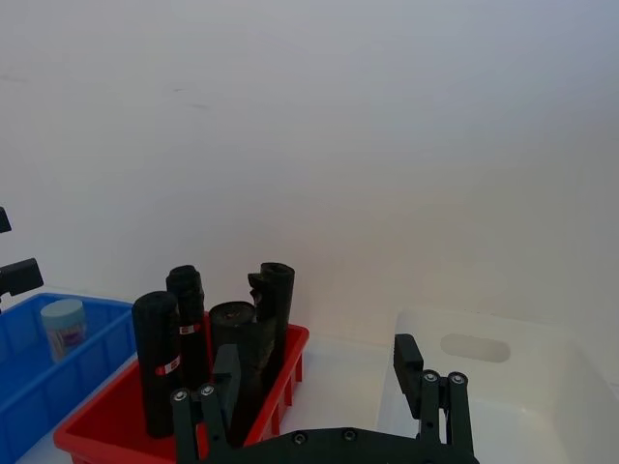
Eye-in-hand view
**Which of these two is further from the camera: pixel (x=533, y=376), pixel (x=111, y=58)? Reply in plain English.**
I'd go with pixel (x=111, y=58).

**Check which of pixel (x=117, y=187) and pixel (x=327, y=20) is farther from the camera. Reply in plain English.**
Pixel (x=117, y=187), I'd say.

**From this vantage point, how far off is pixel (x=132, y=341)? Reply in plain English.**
55 cm from the camera.

